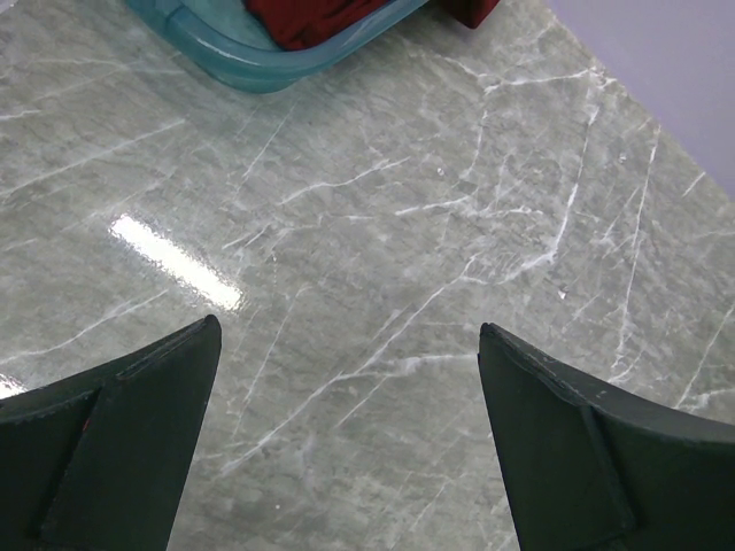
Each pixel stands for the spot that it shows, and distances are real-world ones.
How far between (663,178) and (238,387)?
0.545 metres

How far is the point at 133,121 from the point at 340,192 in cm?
16.4

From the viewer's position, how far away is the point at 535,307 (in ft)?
1.440

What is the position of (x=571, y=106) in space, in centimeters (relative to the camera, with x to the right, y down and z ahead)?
(23.2, -19.5, 50.3)

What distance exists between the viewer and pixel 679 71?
0.505 meters

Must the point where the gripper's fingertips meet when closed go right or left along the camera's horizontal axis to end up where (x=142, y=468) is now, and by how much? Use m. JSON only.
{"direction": "left", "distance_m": 0.044}

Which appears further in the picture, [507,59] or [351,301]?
[507,59]

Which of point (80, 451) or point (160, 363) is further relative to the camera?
point (160, 363)

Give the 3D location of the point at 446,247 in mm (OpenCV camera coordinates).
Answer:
(73, -28, 411)

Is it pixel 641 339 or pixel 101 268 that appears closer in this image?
pixel 101 268

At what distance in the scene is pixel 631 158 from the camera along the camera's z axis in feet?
1.733

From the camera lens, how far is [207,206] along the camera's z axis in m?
0.336

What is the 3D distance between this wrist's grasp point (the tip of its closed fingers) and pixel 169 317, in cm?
21.2

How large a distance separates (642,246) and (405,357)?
33.1 centimetres

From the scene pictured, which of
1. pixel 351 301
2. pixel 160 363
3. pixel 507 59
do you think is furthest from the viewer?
pixel 507 59

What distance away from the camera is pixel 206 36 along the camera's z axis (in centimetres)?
26.1

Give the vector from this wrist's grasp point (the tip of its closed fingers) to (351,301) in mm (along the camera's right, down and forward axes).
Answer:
(-5, 1, 219)

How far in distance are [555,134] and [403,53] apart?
0.190 meters

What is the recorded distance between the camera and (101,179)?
312mm

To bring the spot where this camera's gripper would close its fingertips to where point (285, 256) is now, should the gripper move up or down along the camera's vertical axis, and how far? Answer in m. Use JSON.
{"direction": "up", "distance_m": 0.035}

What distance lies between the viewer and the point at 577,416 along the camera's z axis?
8.0cm

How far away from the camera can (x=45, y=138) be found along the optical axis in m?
0.303

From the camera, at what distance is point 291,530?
32.3 centimetres

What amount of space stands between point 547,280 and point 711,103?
30.7 centimetres

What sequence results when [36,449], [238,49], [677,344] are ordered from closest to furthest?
[36,449]
[238,49]
[677,344]

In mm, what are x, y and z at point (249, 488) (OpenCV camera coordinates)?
(-82, 149, 317)

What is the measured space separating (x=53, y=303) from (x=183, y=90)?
18.1 cm
